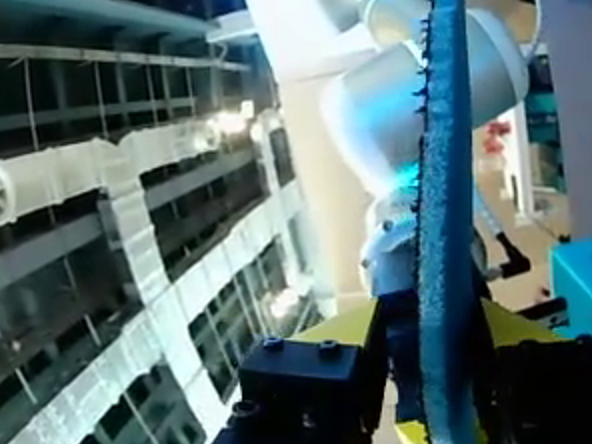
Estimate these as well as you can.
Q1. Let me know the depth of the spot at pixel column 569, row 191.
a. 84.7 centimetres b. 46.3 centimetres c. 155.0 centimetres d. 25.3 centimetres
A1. a.

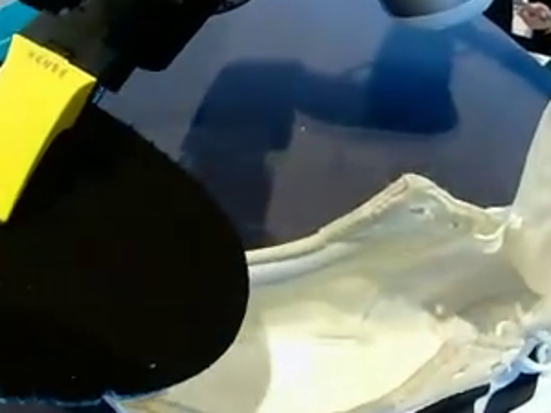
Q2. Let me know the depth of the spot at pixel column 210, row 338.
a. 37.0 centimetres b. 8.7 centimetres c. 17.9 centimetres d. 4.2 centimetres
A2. b.

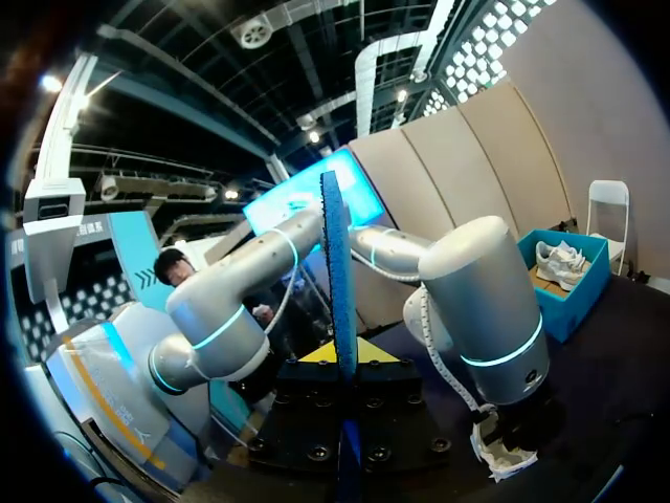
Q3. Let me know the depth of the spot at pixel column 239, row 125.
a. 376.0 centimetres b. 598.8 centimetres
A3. a.

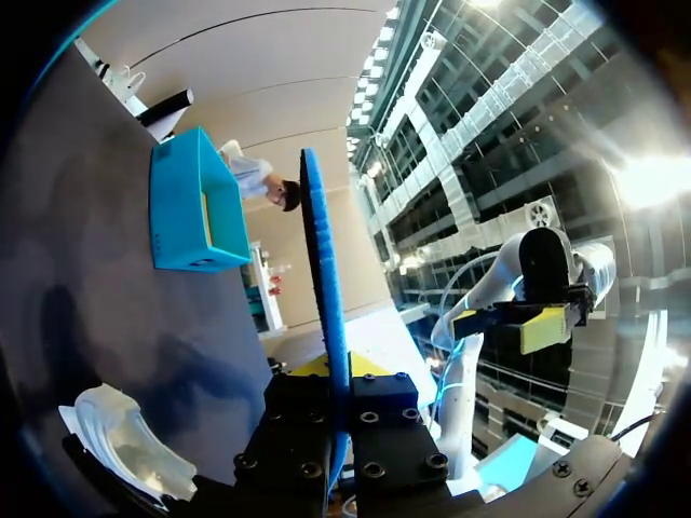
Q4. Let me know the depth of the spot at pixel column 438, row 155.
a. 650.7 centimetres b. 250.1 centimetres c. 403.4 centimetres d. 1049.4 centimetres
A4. c.

